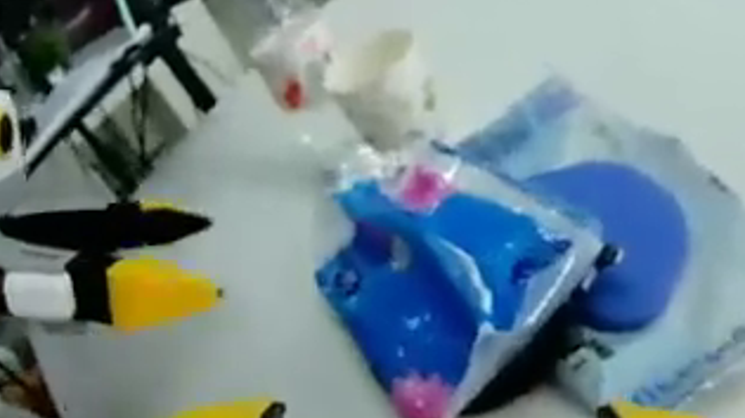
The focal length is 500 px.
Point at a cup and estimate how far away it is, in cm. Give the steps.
Position in the image: (381, 86)
Opposite edges: (341, 109), (430, 75)
Apparent span = √((430 - 341)² + (109 - 75)²) = 95 px
Physical span ≈ 5.9 cm
Depth = focal length × physical span / apparent span = 500 × 5.9 / 95 = 31.1 cm
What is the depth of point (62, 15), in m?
0.59
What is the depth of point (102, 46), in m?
0.54
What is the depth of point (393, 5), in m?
0.64
